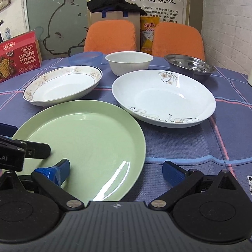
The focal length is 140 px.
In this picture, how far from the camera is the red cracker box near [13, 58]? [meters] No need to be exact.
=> 0.37m
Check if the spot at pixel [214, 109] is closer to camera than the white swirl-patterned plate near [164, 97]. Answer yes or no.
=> yes
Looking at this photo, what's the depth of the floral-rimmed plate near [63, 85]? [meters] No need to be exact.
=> 0.30m
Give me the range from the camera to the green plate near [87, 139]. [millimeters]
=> 183mm
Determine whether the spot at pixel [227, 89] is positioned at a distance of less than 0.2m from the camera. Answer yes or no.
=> no
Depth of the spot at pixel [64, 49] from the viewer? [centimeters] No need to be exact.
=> 136cm
